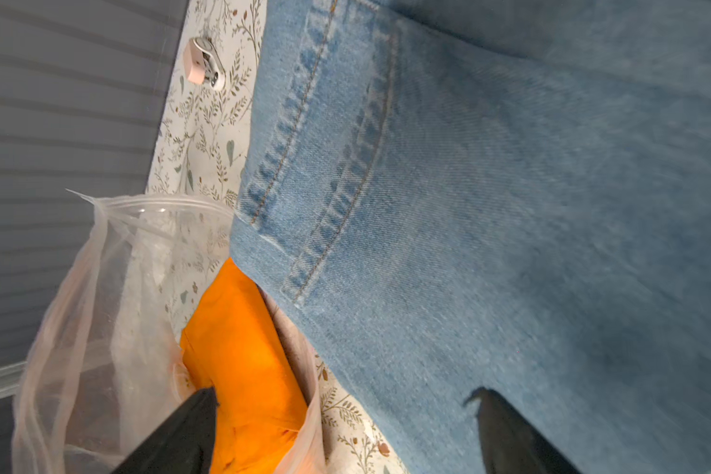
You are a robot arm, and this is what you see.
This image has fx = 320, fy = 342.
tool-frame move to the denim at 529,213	0.065 m to the right, 0.039 m up, 0.044 m forward
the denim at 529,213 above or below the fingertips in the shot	above
